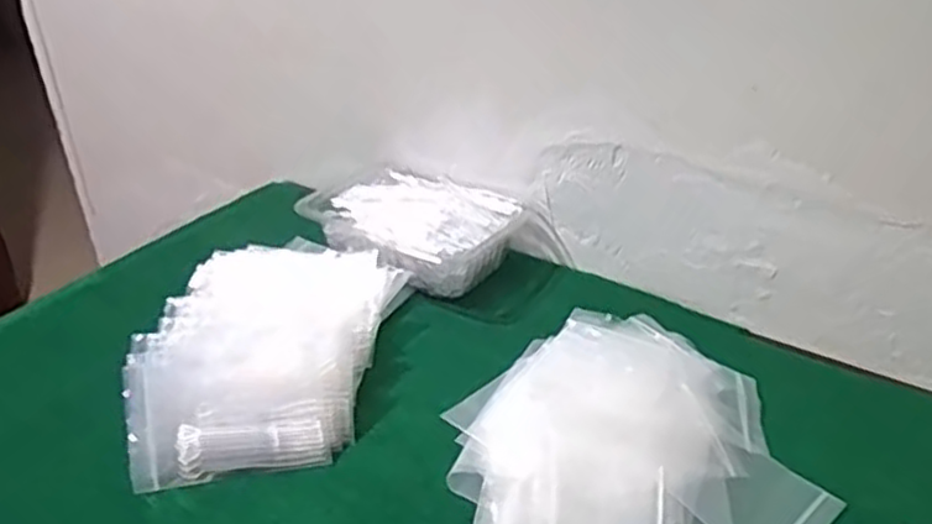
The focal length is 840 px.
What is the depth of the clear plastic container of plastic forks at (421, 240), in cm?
74.0
